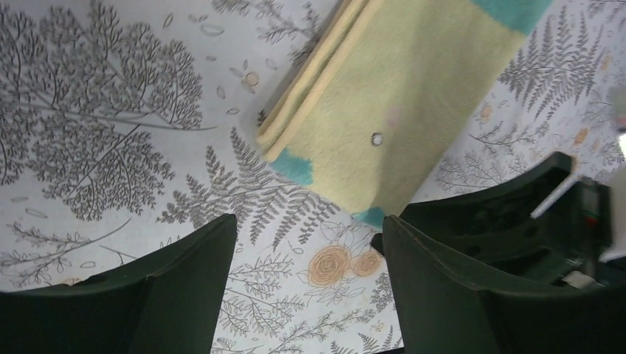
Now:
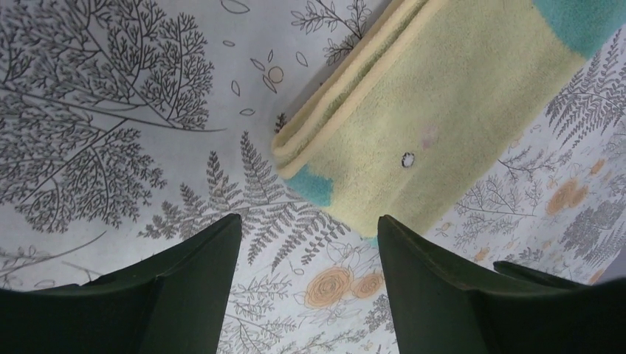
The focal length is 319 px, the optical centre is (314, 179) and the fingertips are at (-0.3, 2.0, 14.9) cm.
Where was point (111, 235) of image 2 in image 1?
[135, 221]
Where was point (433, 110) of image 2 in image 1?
[390, 93]
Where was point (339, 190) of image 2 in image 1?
[318, 169]
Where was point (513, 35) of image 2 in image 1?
[451, 23]
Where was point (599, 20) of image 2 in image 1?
[528, 1]
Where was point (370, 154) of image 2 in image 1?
[341, 136]
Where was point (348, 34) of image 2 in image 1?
[307, 40]
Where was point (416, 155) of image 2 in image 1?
[384, 134]
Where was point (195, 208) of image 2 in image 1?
[200, 195]
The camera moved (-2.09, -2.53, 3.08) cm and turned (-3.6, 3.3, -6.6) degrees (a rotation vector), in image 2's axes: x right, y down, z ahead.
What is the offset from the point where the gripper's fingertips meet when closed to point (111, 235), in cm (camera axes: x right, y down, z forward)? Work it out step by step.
In image 1: (135, 221)
Lens distortion: small
With the camera's turn undone = (135, 221) rotated by (3.6, -3.3, 6.6) degrees = (108, 179)
Shift in y = 179 - 235 = -56 px
Pixels from centre = 179 - 179 = 0 px
Depth = (focal length * move down - pixels from centre * move ahead) / shift = (319 * (-2.53) - 0 * 3.08) / (-56) = (-807.07 - 0) / (-56) = -807.07 / (-56) = 14.4 cm
Right of the camera ≈ -9.3 cm
Down from the camera ≈ 2.6 cm
From the fingertips = (right, down, depth) - fingertips = (-9.3, 2.6, 14.4) - (-0.3, 2.0, 14.9) = (-9.0, 0.6, -0.5) cm
Between the fingers? no
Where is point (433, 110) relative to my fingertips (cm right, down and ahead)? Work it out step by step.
In image 1: (390, 93)
Lens distortion: small
With the camera's turn undone = (390, 93) rotated by (3.6, -3.3, 6.6) degrees = (383, 81)
Shift in x = 383 - 433 = -50 px
Pixels from centre = 383 - 314 = 69 px
Depth = (focal length * move right - pixels from centre * move ahead) / shift = (319 * (-2.09) - 69 * 3.08) / (-50) = (-666.71 - 212.52) / (-50) = -879.23 / (-50) = 17.6 cm
Right of the camera = (x - centre x) * depth / focal length = (433 - 314) * 17.6 / 319 = 6.6 cm
Down from the camera = (y - centre y) * depth / focal length = (110 - 179) * 17.6 / 319 = -3.8 cm
From the fingertips = (right, down, depth) - fingertips = (6.6, -3.8, 17.6) - (-0.3, 2.0, 14.9) = (6.9, -5.8, 2.7) cm
Between the fingers? no
